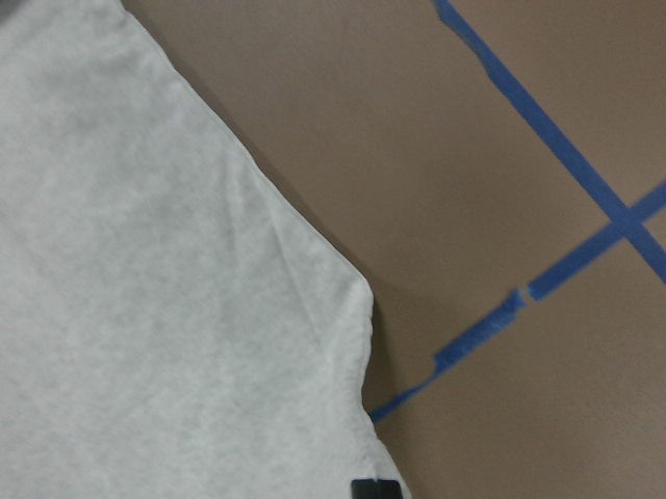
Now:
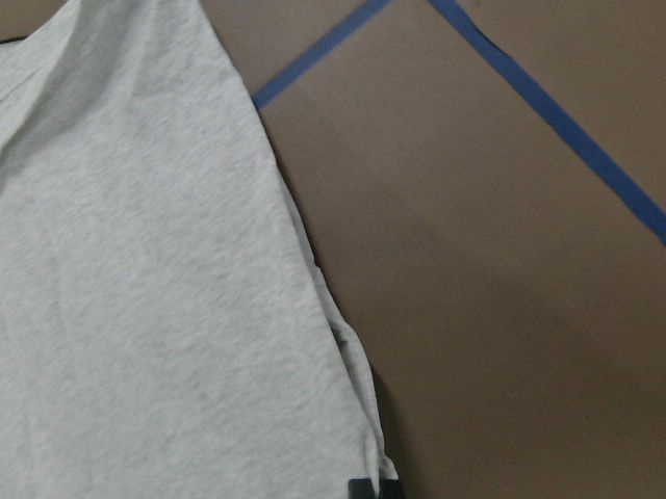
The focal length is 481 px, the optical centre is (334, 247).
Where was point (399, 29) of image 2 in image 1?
out of view
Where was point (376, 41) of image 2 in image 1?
out of view
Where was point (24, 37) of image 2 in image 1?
out of view
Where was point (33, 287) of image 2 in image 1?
out of view
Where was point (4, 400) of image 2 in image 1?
out of view
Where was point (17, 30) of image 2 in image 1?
out of view
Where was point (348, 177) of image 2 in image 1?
out of view
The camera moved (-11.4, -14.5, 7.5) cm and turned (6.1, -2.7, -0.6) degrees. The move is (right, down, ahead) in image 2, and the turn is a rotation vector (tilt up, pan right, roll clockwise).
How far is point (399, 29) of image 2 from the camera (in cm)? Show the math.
In image 1: out of view, so can't triangulate
Estimated depth ≈ 25.3 cm
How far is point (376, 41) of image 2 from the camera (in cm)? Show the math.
In image 1: out of view, so can't triangulate
Estimated depth ≈ 25.5 cm
